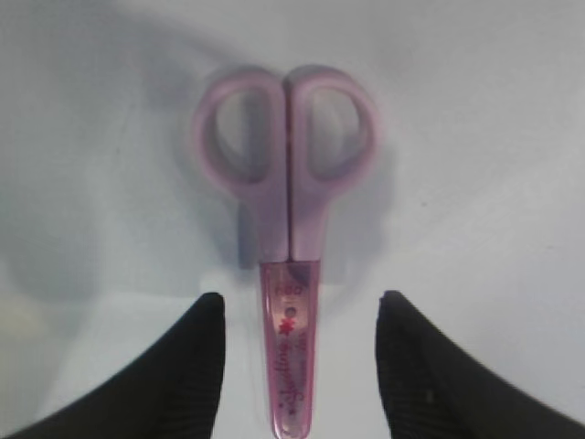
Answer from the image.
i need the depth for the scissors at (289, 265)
13.4 cm
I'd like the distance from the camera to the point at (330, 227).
13.8 cm
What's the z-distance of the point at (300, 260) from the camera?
13.4 cm
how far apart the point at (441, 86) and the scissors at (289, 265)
6.8 cm
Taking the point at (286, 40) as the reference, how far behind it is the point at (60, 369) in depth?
2.4 cm
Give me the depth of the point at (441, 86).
12.8 cm
